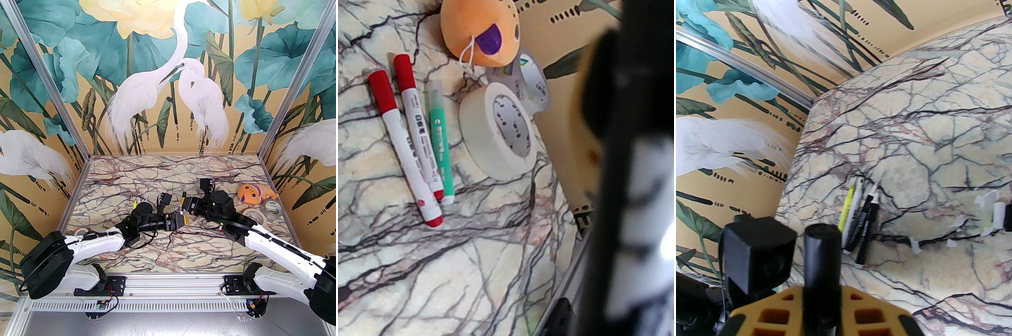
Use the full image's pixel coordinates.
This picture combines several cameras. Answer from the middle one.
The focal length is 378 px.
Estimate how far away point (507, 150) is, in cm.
41.2
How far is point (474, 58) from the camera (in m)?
0.392
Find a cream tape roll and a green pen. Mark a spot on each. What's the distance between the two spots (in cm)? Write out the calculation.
Cream tape roll: at (497, 128), depth ~ 40.4 cm
Green pen: at (441, 148), depth ~ 34.7 cm
Difference in the image plane ~ 5.4 cm
Depth difference = 40.4 - 34.7 = 5.7 cm
Distance = sqrt(difference in the image plane**2 + depth difference**2) = sqrt(5.4**2 + 5.7**2) = 7.9 cm
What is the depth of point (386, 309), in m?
0.248
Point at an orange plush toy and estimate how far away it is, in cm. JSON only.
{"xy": [480, 25], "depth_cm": 37.1}
